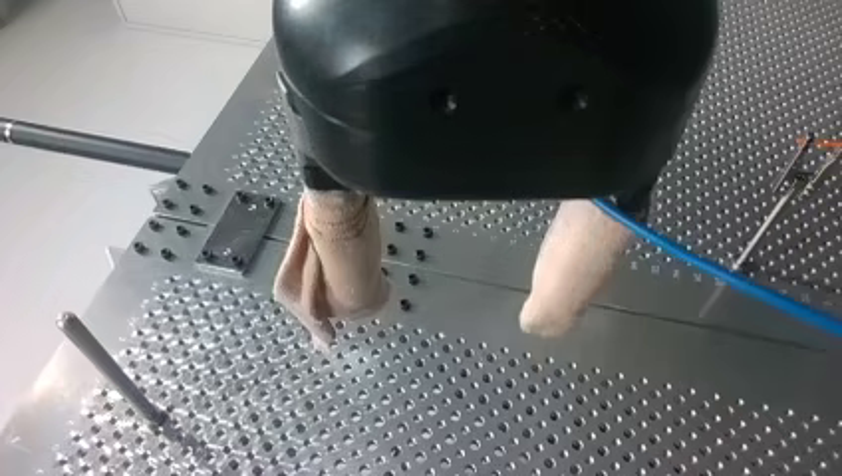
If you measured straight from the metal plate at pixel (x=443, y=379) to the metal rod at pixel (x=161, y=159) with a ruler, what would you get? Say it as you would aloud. four hundred twenty-seven millimetres
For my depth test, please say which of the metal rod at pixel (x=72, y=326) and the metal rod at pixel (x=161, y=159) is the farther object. the metal rod at pixel (x=161, y=159)
